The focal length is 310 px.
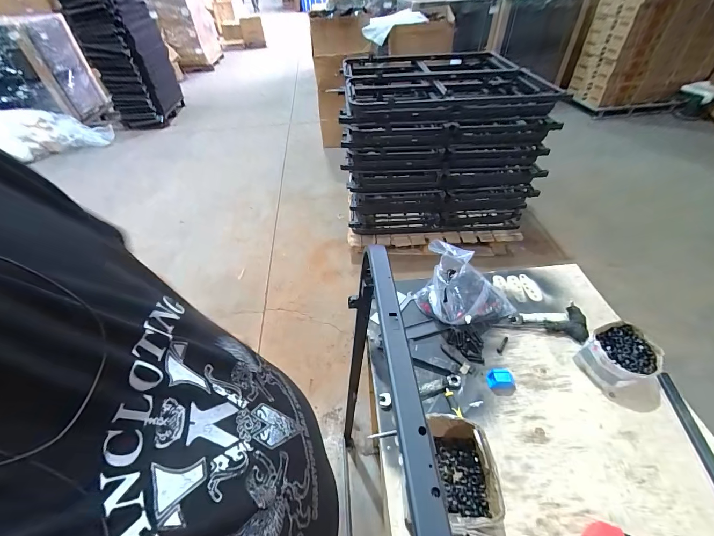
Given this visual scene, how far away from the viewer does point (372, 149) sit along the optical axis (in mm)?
1681

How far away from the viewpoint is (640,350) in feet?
2.15

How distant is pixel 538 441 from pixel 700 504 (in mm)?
251

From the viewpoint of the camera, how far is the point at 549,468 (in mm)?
566

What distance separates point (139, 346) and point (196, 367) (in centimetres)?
4.9

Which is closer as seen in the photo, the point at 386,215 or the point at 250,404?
the point at 250,404

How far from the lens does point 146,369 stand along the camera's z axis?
206mm

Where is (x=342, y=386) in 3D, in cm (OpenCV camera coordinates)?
(-6.9, 55.0, 145.0)

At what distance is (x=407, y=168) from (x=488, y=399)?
4.555 ft

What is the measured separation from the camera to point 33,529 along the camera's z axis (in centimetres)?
13.2

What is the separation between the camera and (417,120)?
157.3 cm

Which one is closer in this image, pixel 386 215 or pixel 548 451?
pixel 548 451

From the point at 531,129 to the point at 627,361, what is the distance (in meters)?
1.46

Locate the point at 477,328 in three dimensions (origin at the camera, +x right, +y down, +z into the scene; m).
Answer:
(0.298, 0.151, 0.771)

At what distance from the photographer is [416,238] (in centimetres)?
206.7

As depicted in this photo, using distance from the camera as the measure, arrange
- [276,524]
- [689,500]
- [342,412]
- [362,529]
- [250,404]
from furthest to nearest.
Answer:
[342,412] → [362,529] → [689,500] → [250,404] → [276,524]

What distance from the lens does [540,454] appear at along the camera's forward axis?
582mm

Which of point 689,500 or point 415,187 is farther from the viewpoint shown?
point 415,187

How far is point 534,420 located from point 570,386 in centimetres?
12.4

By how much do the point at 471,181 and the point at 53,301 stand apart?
6.370 ft

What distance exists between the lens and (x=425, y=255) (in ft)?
6.97

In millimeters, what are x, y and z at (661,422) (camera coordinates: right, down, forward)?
(603, 306, 618)

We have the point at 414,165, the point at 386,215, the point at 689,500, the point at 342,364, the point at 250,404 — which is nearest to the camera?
the point at 250,404
